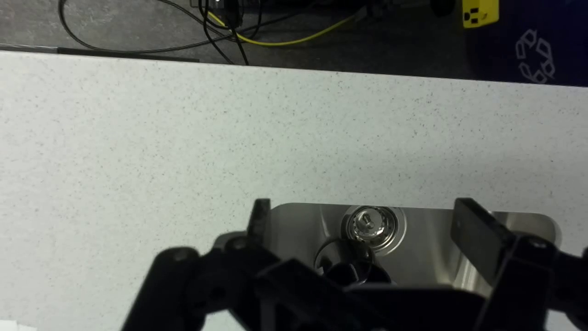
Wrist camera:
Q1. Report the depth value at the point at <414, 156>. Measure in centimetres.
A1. 38.7 cm

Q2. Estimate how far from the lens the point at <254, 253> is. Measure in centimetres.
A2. 11.1 cm

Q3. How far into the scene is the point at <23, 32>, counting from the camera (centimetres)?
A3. 119.8 cm

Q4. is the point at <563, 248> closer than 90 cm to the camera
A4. Yes

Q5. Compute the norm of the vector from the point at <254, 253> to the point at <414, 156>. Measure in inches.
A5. 12.5 in

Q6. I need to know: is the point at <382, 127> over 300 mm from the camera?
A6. Yes

